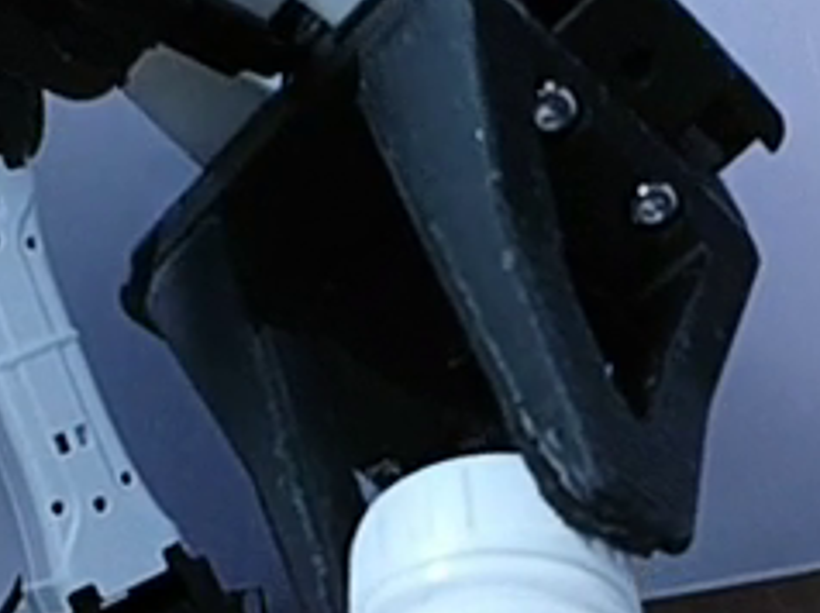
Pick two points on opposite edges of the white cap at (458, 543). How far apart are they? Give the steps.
Real size ≈ 2.4 cm
Endpoints: (353, 547), (594, 538)
Apparent size = √((594 - 353)² + (547 - 538)²) = 241 px
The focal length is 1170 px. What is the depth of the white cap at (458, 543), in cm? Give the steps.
Distance = focal length · real size / apparent size = 1170 · 2.4 / 241 = 11.7 cm
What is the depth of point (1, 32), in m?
0.14
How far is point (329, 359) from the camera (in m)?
0.17
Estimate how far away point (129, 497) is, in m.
0.48
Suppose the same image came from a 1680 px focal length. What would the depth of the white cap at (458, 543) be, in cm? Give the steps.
Distance = focal length · real size / apparent size = 1680 · 2.4 / 241 = 16.7 cm
